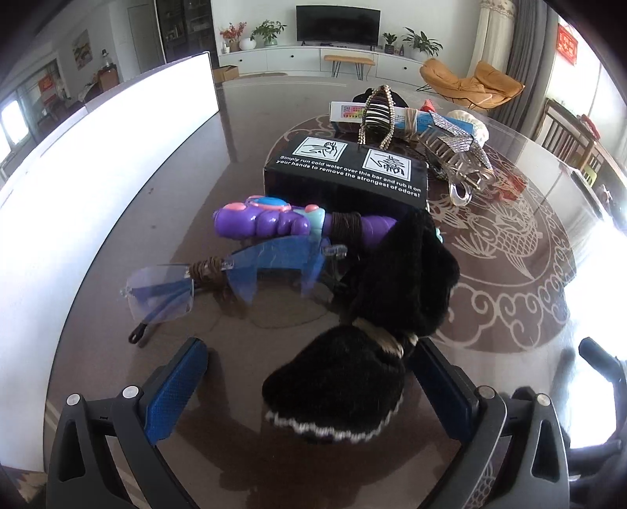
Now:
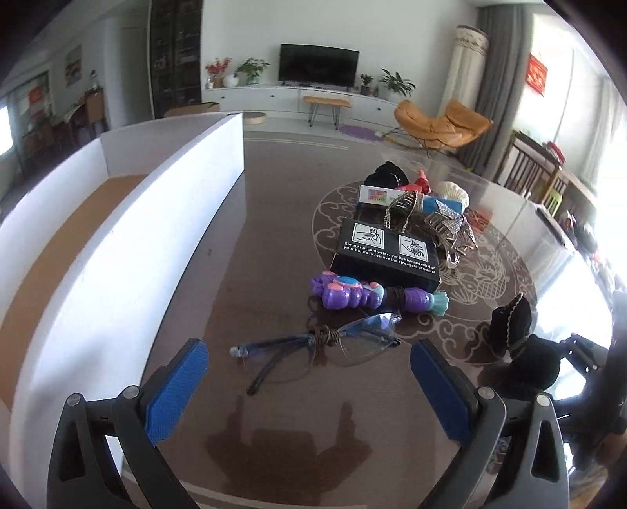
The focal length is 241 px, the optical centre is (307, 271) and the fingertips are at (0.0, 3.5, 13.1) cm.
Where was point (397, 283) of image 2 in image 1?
[353, 208]
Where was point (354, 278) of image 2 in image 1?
[283, 200]
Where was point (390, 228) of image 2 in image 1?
[362, 144]
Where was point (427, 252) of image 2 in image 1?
[411, 170]
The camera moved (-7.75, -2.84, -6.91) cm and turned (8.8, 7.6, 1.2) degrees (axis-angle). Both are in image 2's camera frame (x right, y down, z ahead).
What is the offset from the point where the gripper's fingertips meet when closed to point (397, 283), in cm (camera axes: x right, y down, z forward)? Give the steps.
Same point in image 1: (353, 208)
Lens distortion: small
Without the rotation = (353, 208) rotated by (-8.8, -7.6, -1.2) degrees = (319, 246)
Parallax in x = 319 − 397 = -78 px
Pixels from centre = 319 − 307 = 12 px
Depth = (focal length × move right − pixels from centre × move ahead) ÷ parallax = (241 × (-7.75) − 12 × (-6.91)) ÷ (-78) = (-1867.75 − (-82.92)) ÷ (-78) = -1784.83 ÷ (-78) = 22.9 cm
Right of the camera ≈ 8.9 cm
Down from the camera ≈ 1.2 cm
From the fingertips = (right, down, depth) − fingertips = (8.9, 1.2, 22.9) − (0.0, 3.5, 13.1) = (8.9, -2.3, 9.8) cm
Between the fingers? no
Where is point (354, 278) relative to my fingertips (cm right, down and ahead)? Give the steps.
Same point in image 1: (283, 200)
Lens distortion: small
Without the rotation = (283, 200) rotated by (-8.8, -7.6, -1.2) degrees = (250, 239)
Parallax in x = 250 − 354 = -104 px
Pixels from centre = 250 − 307 = -57 px
Depth = (focal length × move right − pixels from centre × move ahead) ÷ parallax = (241 × (-7.75) − (-57) × (-6.91)) ÷ (-104) = (-1867.75 − 393.87) ÷ (-104) = -2261.62 ÷ (-104) = 21.7 cm
Right of the camera = (x − centre x) × depth ÷ focal length = (354 − 307) × 21.7 ÷ 241 = 4.2 cm
Down from the camera = (y − centre y) × depth ÷ focal length = (278 − 271) × 21.7 ÷ 241 = 0.6 cm
From the fingertips = (right, down, depth) − fingertips = (4.2, 0.6, 21.7) − (0.0, 3.5, 13.1) = (4.2, -2.9, 8.6) cm
Between the fingers? no
